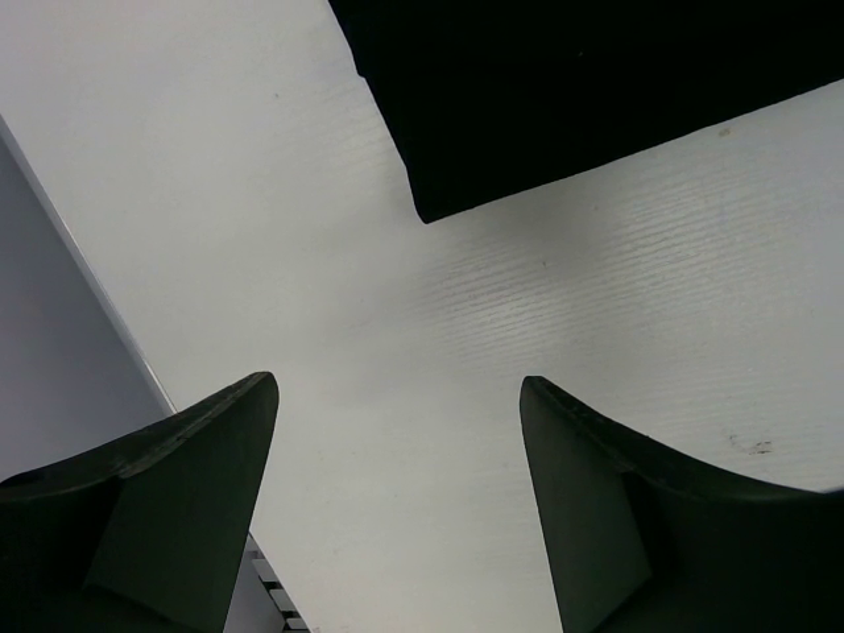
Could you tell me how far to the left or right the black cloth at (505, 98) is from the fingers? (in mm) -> right 37 mm
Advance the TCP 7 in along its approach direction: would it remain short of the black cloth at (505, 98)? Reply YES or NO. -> NO
